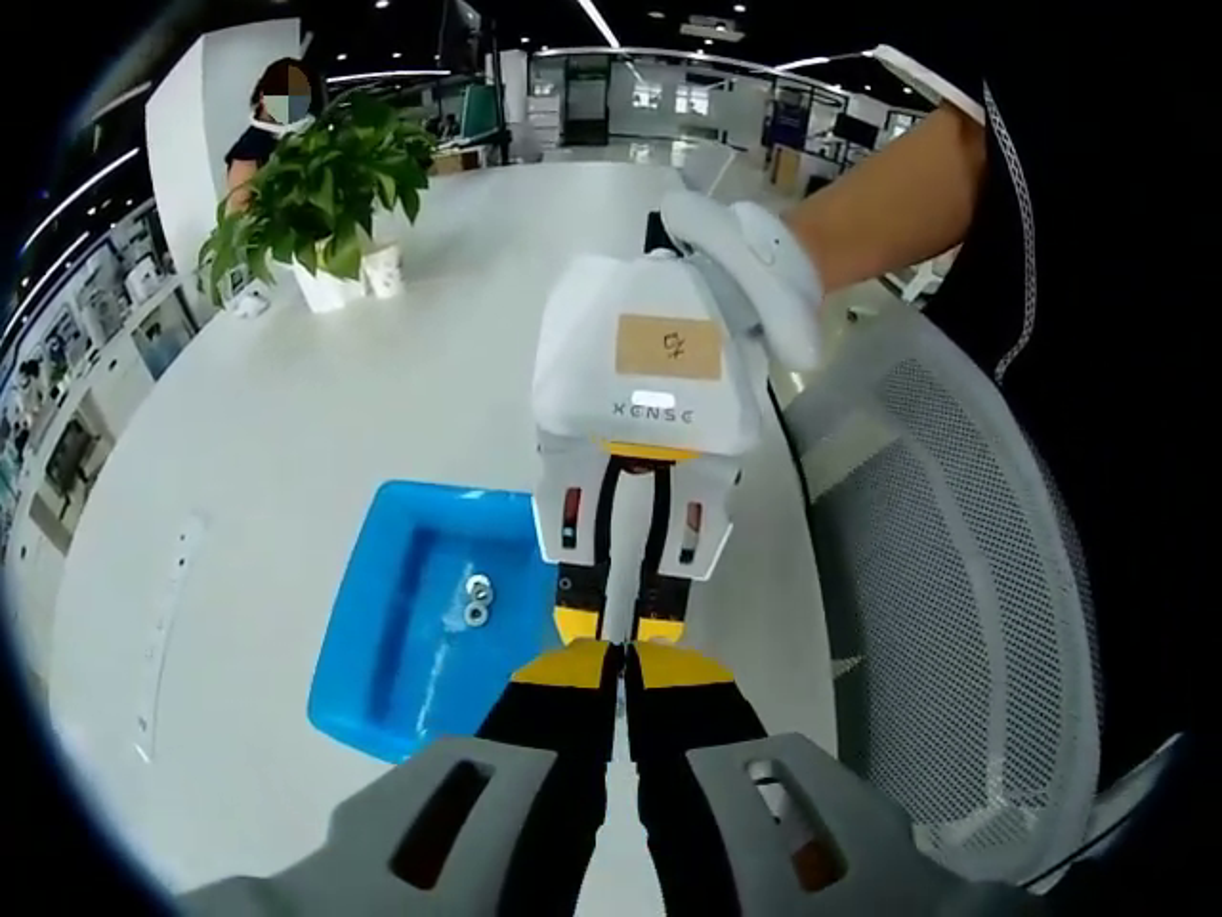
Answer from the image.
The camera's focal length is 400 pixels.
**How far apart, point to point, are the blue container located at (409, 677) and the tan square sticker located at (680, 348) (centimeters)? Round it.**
24 cm

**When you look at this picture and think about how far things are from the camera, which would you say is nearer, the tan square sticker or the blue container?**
the tan square sticker

